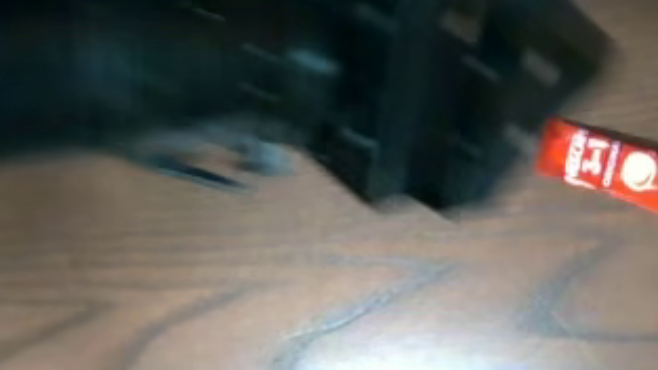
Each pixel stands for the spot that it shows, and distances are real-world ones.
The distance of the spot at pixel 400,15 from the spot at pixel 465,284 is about 214 millimetres.
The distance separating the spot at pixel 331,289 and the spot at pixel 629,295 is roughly 157 millimetres.
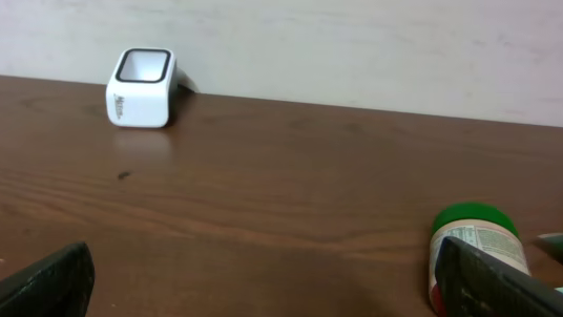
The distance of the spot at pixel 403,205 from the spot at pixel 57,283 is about 375 millimetres.
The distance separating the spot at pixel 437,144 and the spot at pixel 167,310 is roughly 444 millimetres.
